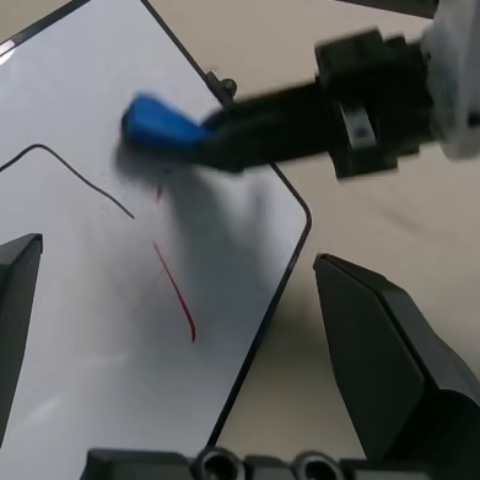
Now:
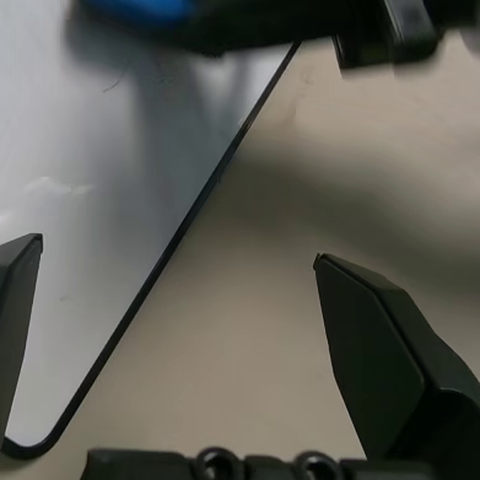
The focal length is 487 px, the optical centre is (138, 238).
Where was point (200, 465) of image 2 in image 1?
on the gripper
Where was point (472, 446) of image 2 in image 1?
on the gripper
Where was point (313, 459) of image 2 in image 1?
on the gripper
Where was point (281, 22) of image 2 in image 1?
moved
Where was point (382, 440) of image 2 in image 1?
on the gripper
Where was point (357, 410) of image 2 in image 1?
on the gripper
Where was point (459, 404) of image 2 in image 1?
on the gripper
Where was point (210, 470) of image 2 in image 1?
on the gripper
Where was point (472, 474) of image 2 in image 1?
on the gripper
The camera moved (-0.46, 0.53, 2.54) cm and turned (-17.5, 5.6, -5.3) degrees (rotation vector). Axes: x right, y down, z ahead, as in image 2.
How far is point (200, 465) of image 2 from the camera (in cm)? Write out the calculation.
Same point in image 1: it moves with the camera, so can't triangulate
Estimated depth ≈ 6.0 cm
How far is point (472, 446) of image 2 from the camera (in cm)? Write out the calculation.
Same point in image 1: it moves with the camera, so can't triangulate
Estimated depth ≈ 7.5 cm
